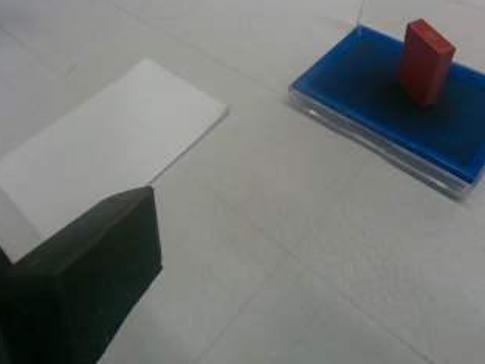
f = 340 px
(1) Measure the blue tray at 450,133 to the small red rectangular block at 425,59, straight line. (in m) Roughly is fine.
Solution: That's roughly 0.05 metres.
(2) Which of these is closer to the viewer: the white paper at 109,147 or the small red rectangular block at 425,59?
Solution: Should be the small red rectangular block.
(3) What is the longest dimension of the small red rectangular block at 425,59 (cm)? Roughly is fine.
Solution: Roughly 4 centimetres at its longest.
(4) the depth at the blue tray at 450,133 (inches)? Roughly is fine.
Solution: It's roughly 8 inches from the lens.
